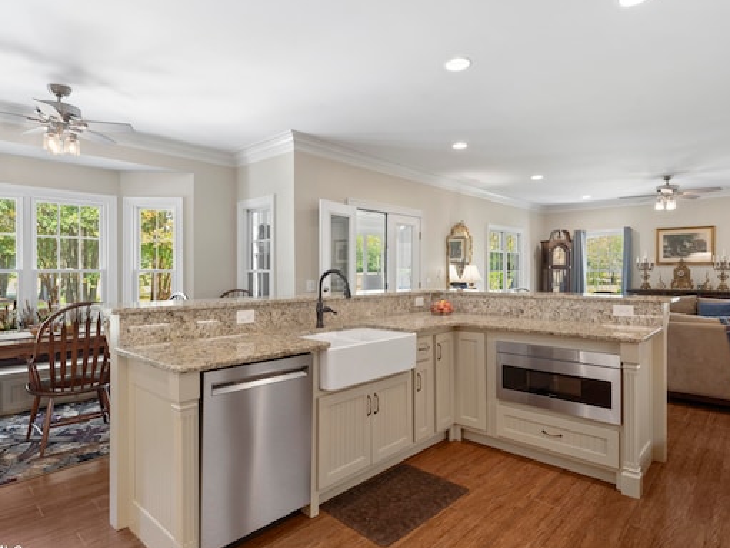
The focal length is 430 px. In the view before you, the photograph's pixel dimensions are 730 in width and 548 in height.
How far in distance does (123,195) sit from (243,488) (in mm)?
4081

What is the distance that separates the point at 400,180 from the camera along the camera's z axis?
5858 mm

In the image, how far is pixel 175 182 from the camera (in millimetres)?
4922

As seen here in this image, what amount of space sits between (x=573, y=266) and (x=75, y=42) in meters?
9.16

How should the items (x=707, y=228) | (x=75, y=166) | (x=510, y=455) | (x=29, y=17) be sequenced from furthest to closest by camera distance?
1. (x=707, y=228)
2. (x=75, y=166)
3. (x=510, y=455)
4. (x=29, y=17)

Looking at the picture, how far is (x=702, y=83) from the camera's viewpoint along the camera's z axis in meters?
3.32

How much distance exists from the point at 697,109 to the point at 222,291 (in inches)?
201

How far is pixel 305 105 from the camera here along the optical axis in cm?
370

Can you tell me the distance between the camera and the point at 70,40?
2.59 metres

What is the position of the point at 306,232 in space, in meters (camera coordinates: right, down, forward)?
(-0.63, -0.44, 4.63)

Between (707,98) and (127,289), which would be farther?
(127,289)

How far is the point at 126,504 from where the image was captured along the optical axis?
217 centimetres

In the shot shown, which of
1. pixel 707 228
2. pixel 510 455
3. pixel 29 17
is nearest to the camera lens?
pixel 29 17

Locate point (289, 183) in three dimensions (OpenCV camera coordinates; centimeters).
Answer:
(-80, -95, 455)

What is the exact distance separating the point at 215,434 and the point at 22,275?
148 inches

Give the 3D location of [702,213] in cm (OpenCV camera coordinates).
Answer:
(608, -108, 796)

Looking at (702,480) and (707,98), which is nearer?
(702,480)

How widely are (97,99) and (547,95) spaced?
3.67m

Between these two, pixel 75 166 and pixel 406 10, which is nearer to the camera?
pixel 406 10

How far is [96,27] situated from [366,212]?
343 centimetres

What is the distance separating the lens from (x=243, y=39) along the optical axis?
8.64ft

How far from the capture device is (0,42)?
8.48 ft

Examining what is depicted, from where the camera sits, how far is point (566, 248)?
29.9ft
